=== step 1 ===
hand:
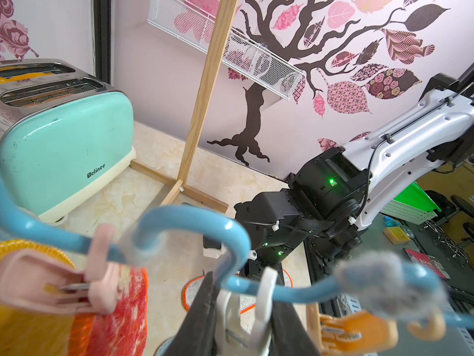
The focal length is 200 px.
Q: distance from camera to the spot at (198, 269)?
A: 411 mm
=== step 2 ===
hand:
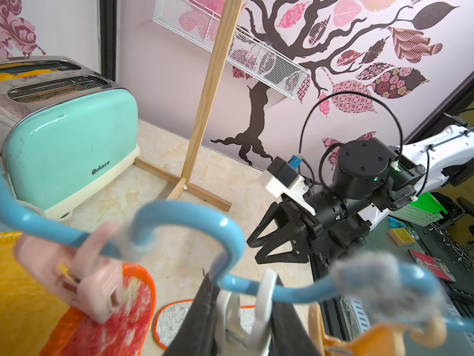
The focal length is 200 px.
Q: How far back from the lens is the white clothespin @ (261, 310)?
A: 75 mm
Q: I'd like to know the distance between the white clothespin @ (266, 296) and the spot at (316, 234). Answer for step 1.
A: 229 mm
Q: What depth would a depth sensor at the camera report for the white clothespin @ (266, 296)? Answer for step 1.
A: 76 mm
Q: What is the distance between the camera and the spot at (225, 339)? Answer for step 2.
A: 80 mm
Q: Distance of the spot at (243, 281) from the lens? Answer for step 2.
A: 83 mm
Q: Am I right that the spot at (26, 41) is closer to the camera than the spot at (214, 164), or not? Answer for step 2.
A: yes
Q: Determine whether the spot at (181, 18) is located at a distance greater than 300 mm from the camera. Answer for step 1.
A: yes
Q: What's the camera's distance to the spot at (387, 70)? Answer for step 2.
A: 571 mm
